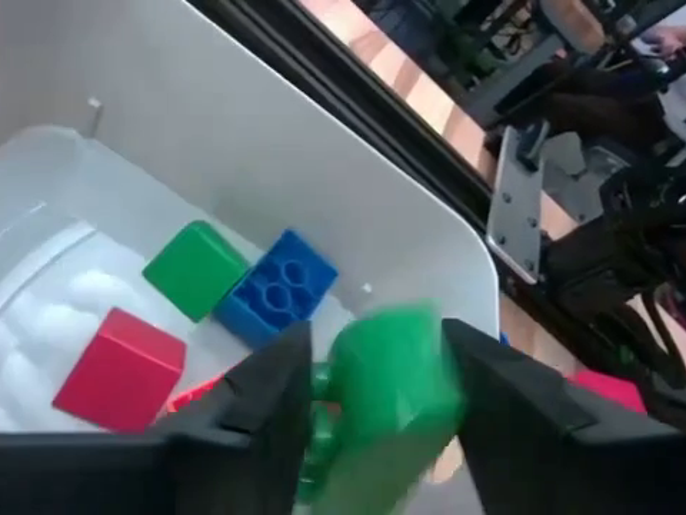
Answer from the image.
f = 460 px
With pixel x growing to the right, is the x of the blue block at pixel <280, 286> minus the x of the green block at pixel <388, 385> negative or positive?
negative

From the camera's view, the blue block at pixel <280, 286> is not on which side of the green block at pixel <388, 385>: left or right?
right

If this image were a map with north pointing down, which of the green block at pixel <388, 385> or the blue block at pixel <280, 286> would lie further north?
the green block

